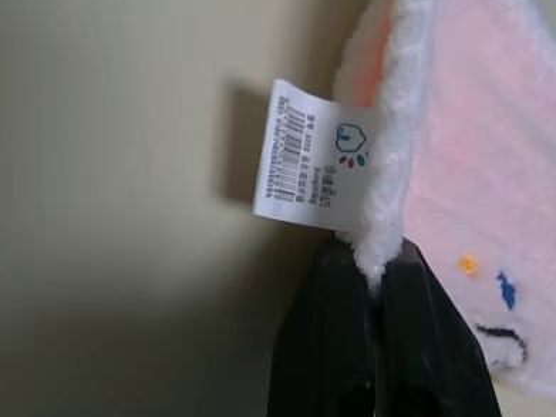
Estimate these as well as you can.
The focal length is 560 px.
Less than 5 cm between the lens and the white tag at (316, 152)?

no

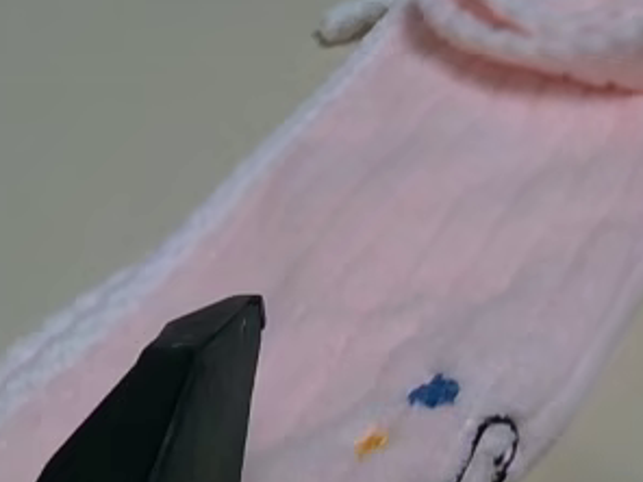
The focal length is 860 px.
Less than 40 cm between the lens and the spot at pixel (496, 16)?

yes

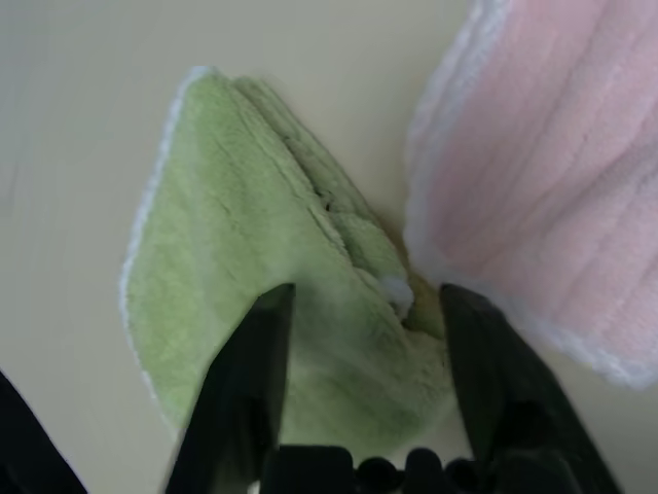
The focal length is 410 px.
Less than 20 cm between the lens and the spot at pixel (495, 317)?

yes

